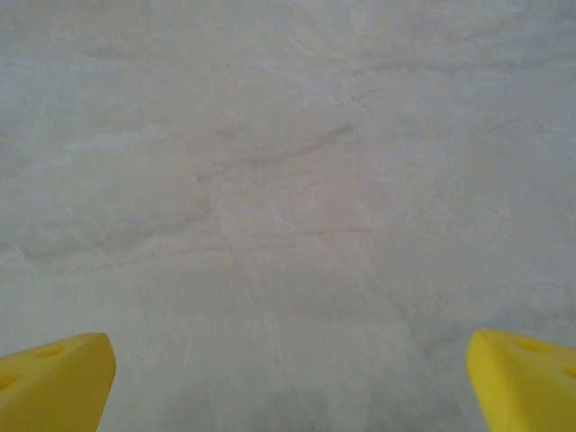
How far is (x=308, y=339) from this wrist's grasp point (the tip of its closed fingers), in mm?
59

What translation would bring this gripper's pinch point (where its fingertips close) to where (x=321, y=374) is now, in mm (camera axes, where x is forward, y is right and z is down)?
(49, 14, 29)

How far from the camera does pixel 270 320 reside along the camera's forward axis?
153 mm

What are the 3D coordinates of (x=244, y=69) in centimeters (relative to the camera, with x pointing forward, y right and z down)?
(23.7, -2.6, -9.9)

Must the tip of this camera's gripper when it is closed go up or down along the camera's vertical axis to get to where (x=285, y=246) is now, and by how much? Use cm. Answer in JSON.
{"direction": "up", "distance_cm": 2.1}

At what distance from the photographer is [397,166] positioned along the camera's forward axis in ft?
0.637

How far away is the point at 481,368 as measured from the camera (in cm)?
8.7

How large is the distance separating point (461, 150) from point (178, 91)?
0.176 metres

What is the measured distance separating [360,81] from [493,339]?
18.8cm

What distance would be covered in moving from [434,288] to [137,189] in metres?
0.157

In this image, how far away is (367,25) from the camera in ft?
0.854

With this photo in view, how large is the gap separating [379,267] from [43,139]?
204 mm

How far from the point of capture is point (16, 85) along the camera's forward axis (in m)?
0.232

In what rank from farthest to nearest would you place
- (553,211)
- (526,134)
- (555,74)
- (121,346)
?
1. (555,74)
2. (526,134)
3. (553,211)
4. (121,346)

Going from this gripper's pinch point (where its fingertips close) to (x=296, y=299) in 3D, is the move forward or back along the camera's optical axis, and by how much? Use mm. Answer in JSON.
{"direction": "forward", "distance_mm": 65}

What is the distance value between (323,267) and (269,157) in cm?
7.1

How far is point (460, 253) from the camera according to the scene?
6.61 inches

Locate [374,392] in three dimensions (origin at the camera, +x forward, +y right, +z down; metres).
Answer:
(0.139, 0.036, 0.069)

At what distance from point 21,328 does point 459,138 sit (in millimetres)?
242

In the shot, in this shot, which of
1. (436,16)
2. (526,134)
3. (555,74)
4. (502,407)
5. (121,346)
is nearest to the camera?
(502,407)

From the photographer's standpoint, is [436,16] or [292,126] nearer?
[292,126]

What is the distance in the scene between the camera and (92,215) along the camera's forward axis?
18.1cm

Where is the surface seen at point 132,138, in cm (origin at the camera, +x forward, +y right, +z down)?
(20.7, -8.9, -4.7)

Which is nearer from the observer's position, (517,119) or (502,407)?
(502,407)

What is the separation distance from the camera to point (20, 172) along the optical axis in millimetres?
196

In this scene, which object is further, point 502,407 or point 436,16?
point 436,16

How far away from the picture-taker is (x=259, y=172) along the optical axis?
0.635 feet
